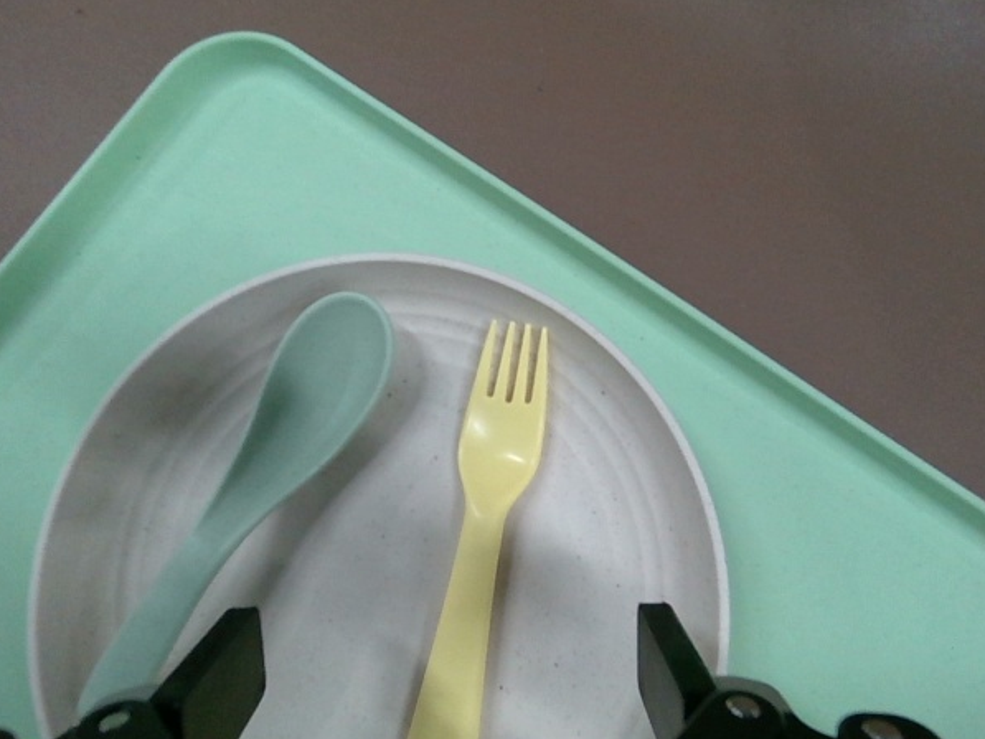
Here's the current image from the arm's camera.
Q1. If this photo were printed mirror-reversed across a two-page spread, which page would the tray at (253, 164) be on, left or right?
(A) right
(B) left
A1. (A)

Q2. From the camera's own point of view, is the tray at (253, 164) toward its left or right?
(A) left
(B) right
A2. (A)

